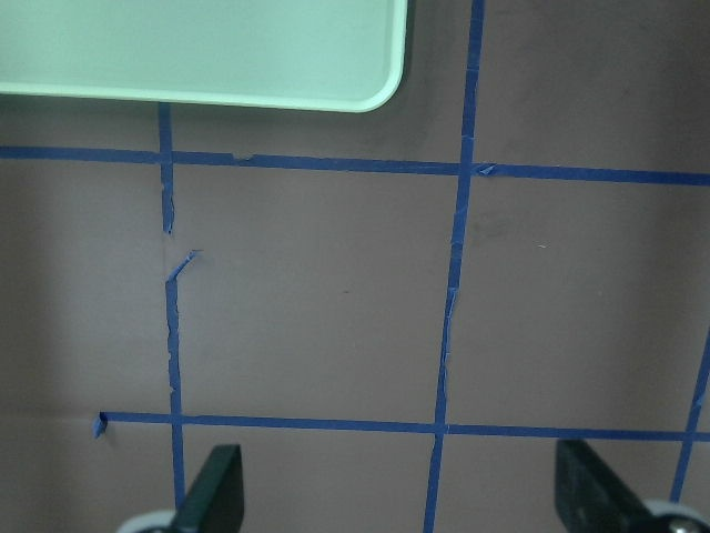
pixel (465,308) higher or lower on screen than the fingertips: higher
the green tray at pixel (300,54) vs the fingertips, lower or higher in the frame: higher
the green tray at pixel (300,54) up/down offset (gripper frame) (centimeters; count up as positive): 20
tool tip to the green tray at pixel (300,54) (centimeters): 33
